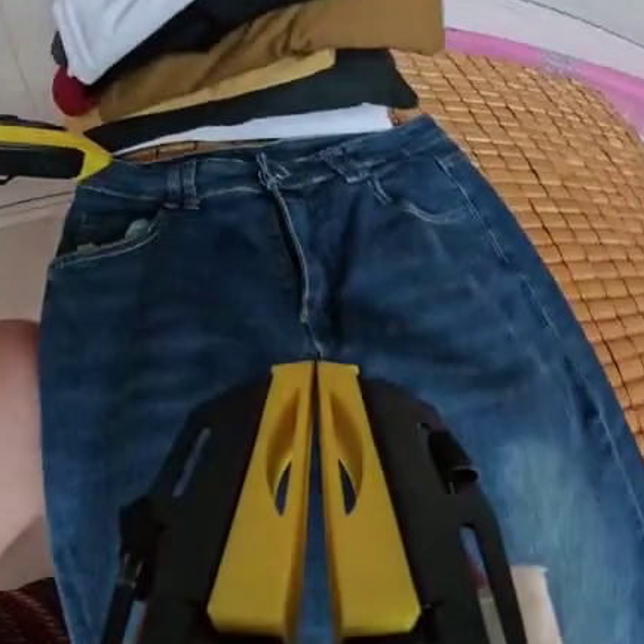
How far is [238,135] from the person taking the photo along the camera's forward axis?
0.402m

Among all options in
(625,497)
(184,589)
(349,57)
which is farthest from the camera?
(349,57)

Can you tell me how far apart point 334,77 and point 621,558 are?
0.484m

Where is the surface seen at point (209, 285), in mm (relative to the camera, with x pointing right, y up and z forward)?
(-86, 29, 312)

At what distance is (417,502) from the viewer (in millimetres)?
72

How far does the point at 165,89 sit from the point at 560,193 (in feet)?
1.438

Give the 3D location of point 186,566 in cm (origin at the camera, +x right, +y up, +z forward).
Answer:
(-2.3, -4.1, 6.1)

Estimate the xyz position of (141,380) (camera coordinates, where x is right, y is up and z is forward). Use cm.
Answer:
(-12.3, -3.8, 26.6)

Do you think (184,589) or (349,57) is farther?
(349,57)

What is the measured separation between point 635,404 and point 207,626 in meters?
0.404

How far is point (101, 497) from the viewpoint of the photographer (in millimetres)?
226

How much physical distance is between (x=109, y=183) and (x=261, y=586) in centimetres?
39.0

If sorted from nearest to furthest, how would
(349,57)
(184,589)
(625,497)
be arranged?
1. (184,589)
2. (625,497)
3. (349,57)

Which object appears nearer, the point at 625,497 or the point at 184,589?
the point at 184,589

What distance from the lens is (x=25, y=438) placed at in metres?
0.251

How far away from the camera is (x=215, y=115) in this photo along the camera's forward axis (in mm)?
385

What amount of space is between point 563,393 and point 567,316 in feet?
0.258

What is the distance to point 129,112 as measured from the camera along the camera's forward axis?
356 mm

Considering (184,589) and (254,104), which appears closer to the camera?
(184,589)

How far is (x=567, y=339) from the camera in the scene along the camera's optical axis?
0.327 m

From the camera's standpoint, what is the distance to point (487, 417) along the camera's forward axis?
27.5 cm

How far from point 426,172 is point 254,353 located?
0.263m

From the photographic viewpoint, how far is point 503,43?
635 mm
